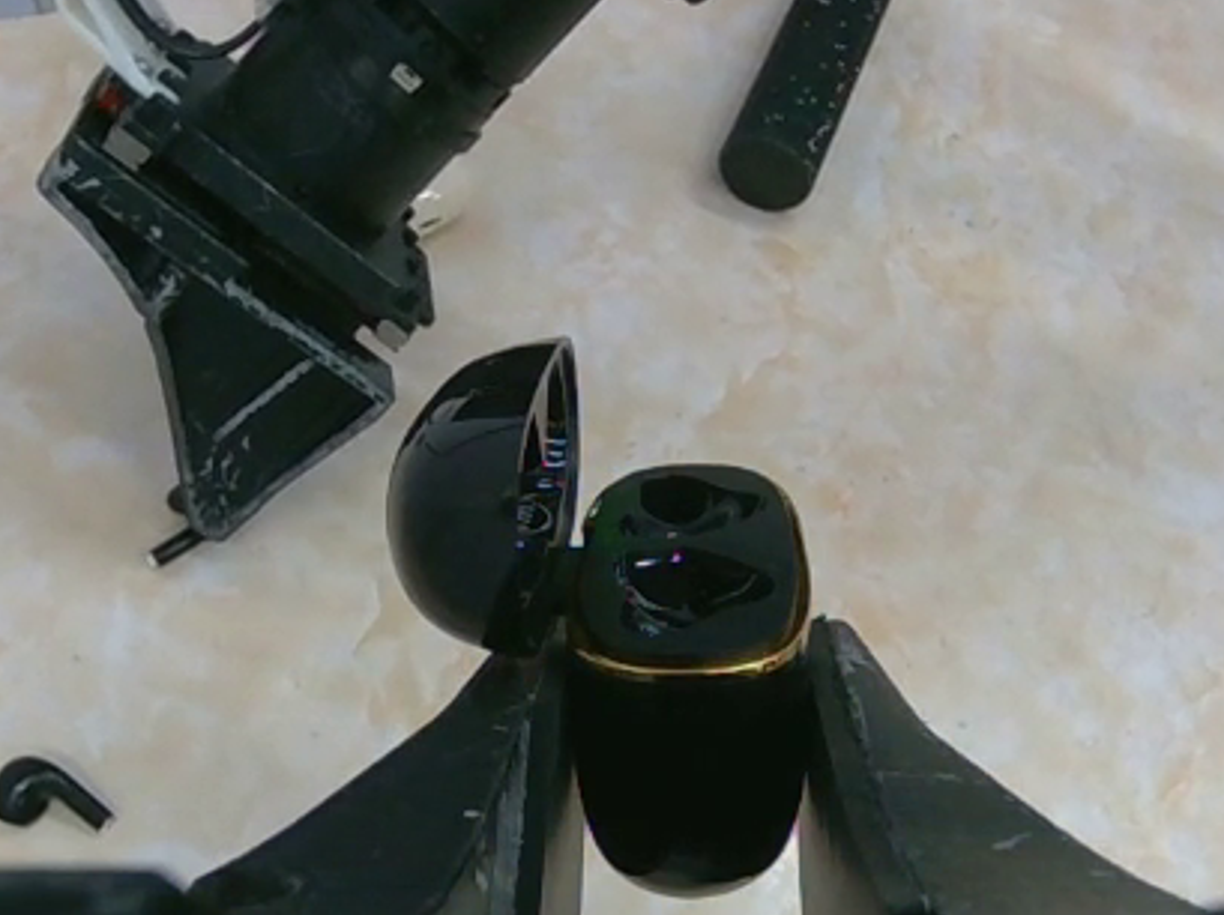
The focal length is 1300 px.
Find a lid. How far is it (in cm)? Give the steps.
Location: (483, 503)
Opposite edges: (387, 494), (573, 494)
Size in pixels = 573 − 387 = 186 px
True size ≈ 1.8 cm
Depth = focal length × true size ÷ size in pixels = 1300 × 1.8 ÷ 186 = 12.6 cm
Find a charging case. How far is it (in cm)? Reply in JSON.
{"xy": [686, 695], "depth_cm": 11.0}
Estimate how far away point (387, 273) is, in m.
0.34
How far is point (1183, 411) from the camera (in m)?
0.51
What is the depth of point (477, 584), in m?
0.12
